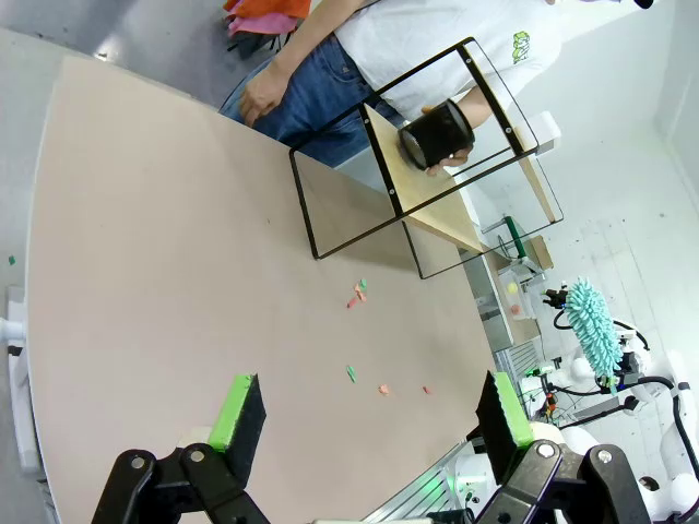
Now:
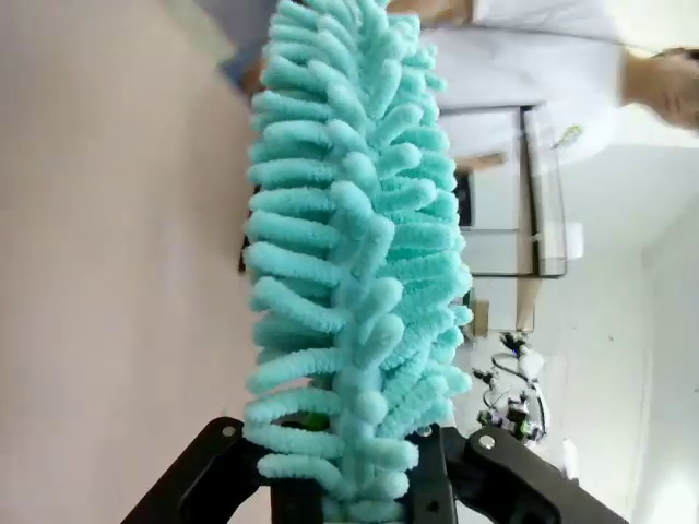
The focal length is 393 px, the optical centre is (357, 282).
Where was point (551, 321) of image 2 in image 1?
[599, 221]
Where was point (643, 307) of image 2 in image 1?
[678, 175]
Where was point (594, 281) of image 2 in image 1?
[624, 168]
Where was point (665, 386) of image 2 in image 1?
out of view
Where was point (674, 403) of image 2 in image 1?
out of view
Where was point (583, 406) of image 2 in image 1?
[660, 290]
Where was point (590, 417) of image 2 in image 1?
[669, 298]
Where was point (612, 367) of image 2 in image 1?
[671, 243]
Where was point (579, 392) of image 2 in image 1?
[651, 278]
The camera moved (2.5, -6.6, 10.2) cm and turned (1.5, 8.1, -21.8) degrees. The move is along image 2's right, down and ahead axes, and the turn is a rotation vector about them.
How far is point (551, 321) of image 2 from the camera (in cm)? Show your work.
In image 1: (599, 221)
Lens distortion: too large to triangulate
Depth by eye ~ 387.1 cm
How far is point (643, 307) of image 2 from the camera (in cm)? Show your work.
In image 1: (678, 175)
Lens distortion: too large to triangulate
Depth by eye ~ 351.4 cm
